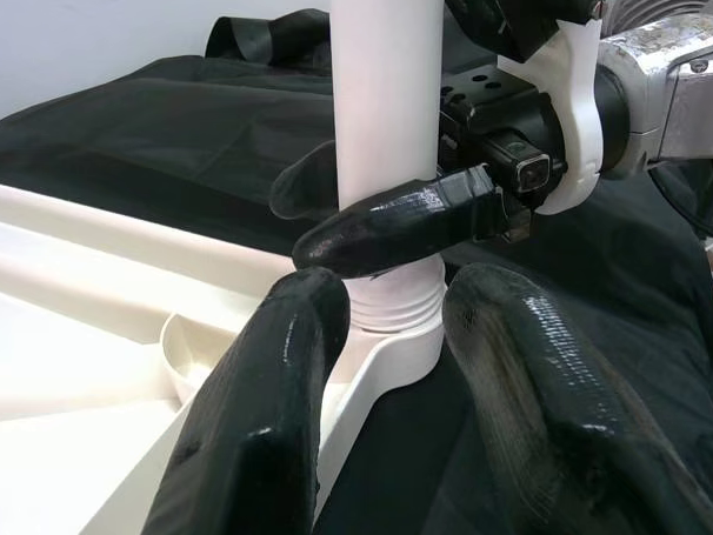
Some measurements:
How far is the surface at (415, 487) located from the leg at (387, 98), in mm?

~149 millimetres

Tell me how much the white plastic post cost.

The photo can't tell me what the white post cost.

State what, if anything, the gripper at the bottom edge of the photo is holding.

It doesn't appear to be holding anything; its two dark fingers are apart, with their tips near the base of a white post.

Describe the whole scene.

A white cylindrical post stands at the corner of a white molded plastic piece, with black fabric spread behind and below it. A second robotic gripper with glossy black fingers reaches in from the right around the post, while two dark fingers of the camera's own gripper extend up from the bottom edge. A pale wall is visible at the upper left.

